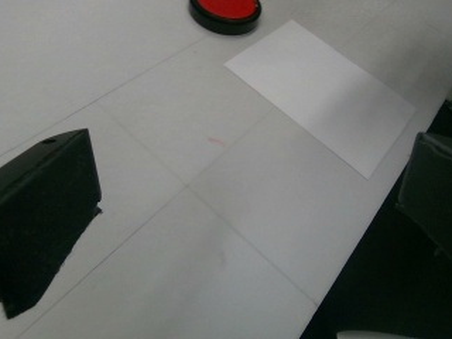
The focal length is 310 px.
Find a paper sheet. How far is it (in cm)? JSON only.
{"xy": [321, 91], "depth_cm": 26.8}
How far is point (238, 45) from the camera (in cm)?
27.6
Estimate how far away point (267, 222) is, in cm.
19.9
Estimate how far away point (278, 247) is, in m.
0.192
